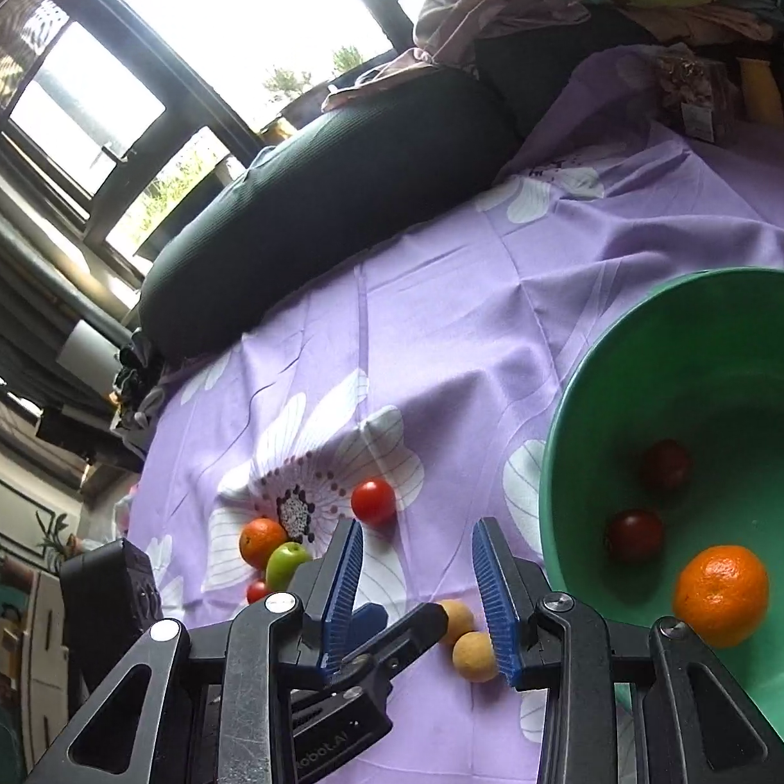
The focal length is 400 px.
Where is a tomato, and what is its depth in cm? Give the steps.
Location: (373, 503)
Edge pixels: (373, 478), (373, 525)
Apparent span = 525 - 478 = 47 px
Real span ≈ 3.1 cm
Distance = focal length * real span / apparent span = 400 * 3.1 / 47 = 26.4 cm
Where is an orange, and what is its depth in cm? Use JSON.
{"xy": [723, 587], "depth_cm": 10.9}
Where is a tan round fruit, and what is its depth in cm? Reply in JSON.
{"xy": [473, 650], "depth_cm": 17.1}
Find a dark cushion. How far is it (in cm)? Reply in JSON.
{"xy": [380, 164], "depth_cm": 46.0}
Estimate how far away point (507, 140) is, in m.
0.43
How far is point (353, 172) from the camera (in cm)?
46.7
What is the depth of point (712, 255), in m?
0.22
